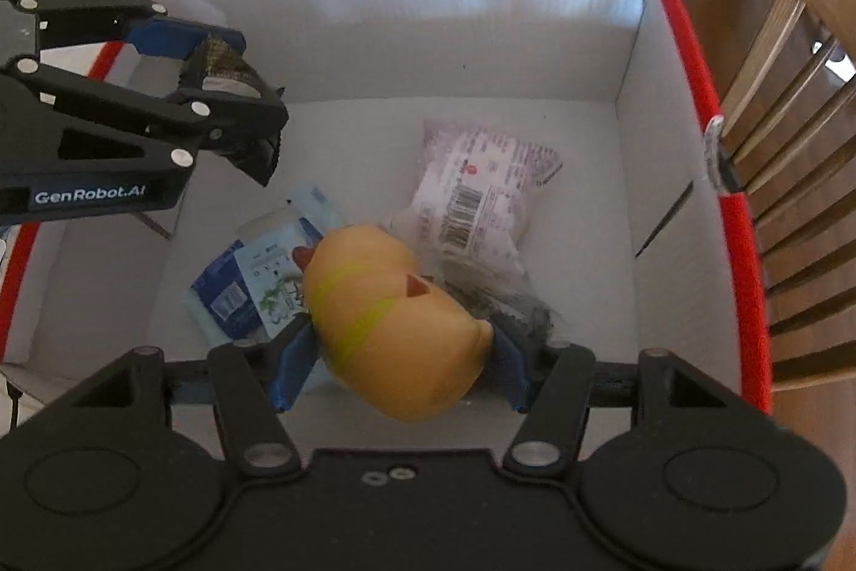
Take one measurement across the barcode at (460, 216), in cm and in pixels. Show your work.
Real size ~ 2.5 cm
Edges: (451, 245), (470, 187)
Size in pixels = sqrt((470 - 451)**2 + (245 - 187)**2) = 61 px
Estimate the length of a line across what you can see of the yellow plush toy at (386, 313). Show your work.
Real size ~ 3.6 cm
Edges: (334, 370), (421, 277)
Size in pixels = sqrt((421 - 334)**2 + (370 - 277)**2) = 127 px
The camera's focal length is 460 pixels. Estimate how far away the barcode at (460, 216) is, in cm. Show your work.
Distance = focal length * real size / size in pixels = 460 * 2.5 / 61 = 18.9 cm
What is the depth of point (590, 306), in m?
0.207
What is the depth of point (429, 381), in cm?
11.3
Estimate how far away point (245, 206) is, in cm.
26.1
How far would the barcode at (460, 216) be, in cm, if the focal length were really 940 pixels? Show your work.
Distance = focal length * real size / size in pixels = 940 * 2.5 / 61 = 38.5 cm
